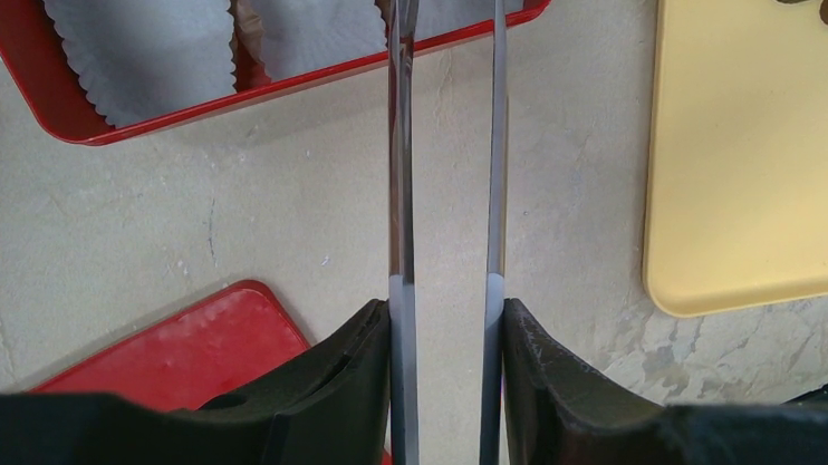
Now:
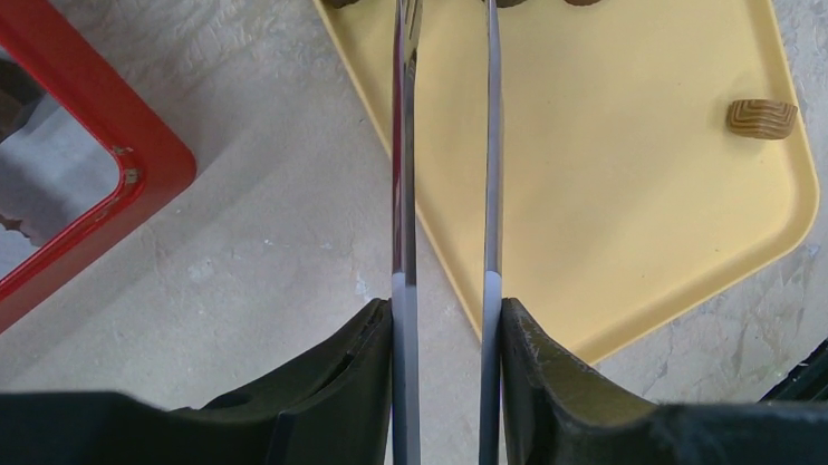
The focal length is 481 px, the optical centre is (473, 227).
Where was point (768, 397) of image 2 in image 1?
[800, 399]
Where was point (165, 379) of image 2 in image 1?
hidden
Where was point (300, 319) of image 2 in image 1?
[521, 182]
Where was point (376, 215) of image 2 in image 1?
[614, 123]
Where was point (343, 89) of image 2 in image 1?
[640, 10]
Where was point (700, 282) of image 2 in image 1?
[801, 284]
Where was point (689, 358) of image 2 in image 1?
[764, 342]
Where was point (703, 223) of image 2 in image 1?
[825, 238]
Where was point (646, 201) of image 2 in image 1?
[797, 202]
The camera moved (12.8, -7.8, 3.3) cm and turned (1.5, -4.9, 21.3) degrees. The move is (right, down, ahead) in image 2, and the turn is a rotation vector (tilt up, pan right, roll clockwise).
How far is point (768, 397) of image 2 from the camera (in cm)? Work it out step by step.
In image 1: (800, 399)
Lens distortion: small
Without the rotation = (800, 399) rotated by (-1.5, 4.9, -21.3) degrees = (913, 277)
Shift in x = 913 − 768 = 145 px
Pixels from centre = 913 − 473 = 440 px
Depth = (focal length × move right − pixels from centre × move ahead) / shift = (481 × 12.8 − 440 × 3.3) / 145 = (6156.8 − 1452) / 145 = 4704.8 / 145 = 32.4 cm
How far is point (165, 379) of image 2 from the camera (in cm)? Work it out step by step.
In image 1: hidden, so can't triangulate
Depth by eye ≈ 23.2 cm
